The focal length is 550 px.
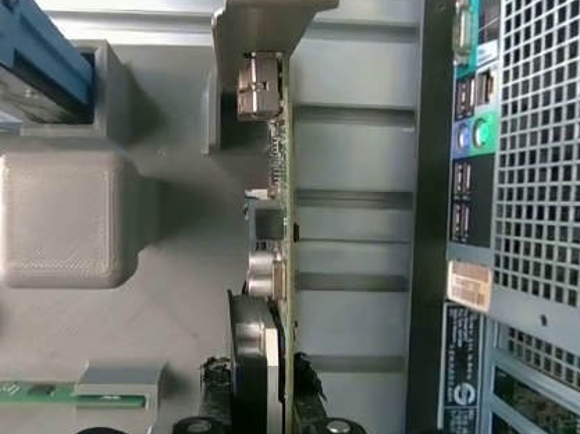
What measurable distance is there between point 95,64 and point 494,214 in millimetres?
164

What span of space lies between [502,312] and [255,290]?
10.3 cm

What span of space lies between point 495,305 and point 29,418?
20.9 centimetres

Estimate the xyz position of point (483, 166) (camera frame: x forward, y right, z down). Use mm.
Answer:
(225, 76, -20)

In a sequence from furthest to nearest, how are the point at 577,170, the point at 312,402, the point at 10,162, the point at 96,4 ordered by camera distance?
the point at 96,4
the point at 577,170
the point at 312,402
the point at 10,162

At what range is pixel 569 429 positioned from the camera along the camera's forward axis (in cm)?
17.6

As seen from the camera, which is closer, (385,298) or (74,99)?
(74,99)

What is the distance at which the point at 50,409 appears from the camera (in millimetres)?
244

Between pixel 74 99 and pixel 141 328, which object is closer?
pixel 74 99

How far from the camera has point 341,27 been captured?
26.3 cm

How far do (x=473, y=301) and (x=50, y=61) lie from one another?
7.12 inches

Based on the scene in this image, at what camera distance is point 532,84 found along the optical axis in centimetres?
19.5

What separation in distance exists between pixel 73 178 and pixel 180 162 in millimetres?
142

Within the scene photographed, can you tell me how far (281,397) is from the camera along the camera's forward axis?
132mm

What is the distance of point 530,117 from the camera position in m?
0.195

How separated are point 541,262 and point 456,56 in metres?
0.102

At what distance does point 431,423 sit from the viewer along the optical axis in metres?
0.258

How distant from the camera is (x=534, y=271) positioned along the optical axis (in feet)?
0.624

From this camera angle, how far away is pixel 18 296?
0.241 metres

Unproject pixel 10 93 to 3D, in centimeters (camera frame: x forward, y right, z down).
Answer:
(15.5, -8.3, -3.7)

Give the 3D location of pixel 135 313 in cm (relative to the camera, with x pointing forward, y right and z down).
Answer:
(24.9, -7.2, 4.5)

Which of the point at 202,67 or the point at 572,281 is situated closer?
the point at 572,281

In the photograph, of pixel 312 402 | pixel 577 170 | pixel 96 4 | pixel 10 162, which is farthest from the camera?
pixel 96 4
